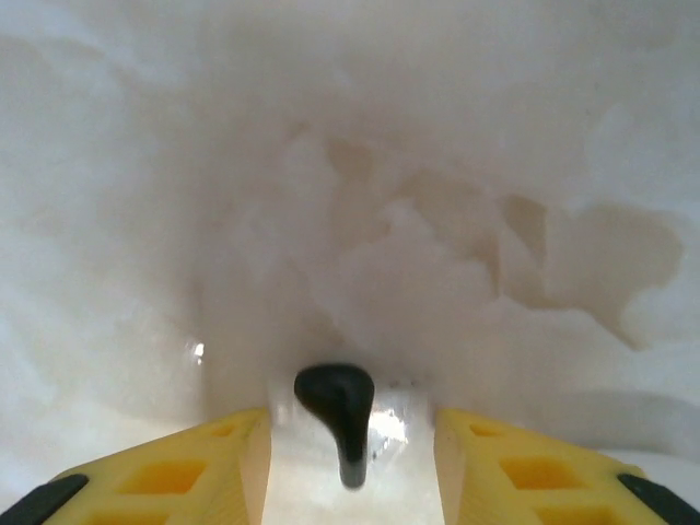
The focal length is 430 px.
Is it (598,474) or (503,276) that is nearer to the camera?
(598,474)

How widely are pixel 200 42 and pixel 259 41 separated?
11 millimetres

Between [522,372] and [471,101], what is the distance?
58 millimetres

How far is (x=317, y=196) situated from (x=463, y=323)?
4.1 centimetres

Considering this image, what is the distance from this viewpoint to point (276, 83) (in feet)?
0.259

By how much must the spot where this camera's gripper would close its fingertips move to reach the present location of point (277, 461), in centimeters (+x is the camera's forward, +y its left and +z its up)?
(0.8, 1.8, -1.0)

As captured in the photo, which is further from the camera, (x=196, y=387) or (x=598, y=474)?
(x=196, y=387)

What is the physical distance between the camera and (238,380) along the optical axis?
9.5 cm

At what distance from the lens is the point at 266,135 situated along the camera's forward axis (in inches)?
3.20

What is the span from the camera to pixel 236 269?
0.290ft

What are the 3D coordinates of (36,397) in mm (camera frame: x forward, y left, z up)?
(97, 71, -30)

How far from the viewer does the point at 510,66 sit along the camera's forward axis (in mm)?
78

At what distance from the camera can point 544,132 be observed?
0.266 feet

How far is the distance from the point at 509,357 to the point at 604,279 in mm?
25

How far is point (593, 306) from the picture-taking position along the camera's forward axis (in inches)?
3.57

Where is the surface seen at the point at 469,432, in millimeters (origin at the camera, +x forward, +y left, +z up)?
(78, -22, -30)

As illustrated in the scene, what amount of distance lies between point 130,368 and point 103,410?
0.013m

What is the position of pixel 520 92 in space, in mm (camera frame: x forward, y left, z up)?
(79, -31, 32)

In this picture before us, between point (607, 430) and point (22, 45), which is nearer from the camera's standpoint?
point (22, 45)

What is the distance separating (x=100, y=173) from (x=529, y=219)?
0.279 ft

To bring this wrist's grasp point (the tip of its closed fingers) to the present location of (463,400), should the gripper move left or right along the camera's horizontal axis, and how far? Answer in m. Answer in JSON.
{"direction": "right", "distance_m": 0.025}

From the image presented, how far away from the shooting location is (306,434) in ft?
0.325

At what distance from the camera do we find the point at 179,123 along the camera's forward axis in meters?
0.081

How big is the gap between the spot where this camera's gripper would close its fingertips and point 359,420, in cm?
0.3
